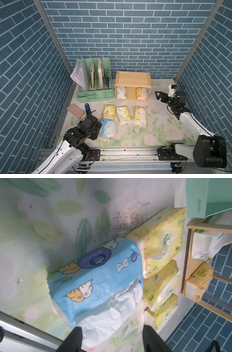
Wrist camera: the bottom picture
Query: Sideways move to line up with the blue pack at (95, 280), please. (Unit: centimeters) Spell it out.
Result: left: two centimetres
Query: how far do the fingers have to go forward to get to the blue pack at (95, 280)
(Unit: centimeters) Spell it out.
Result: six centimetres
